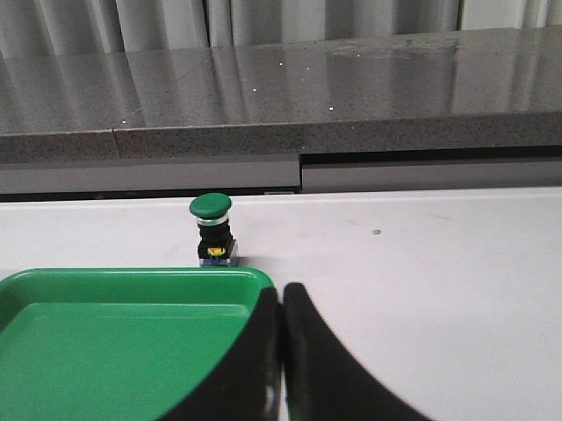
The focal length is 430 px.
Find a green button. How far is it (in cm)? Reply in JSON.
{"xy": [212, 205], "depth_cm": 38.5}
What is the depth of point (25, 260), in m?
0.47
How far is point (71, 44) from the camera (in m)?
1.08
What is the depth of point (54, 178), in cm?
57.3
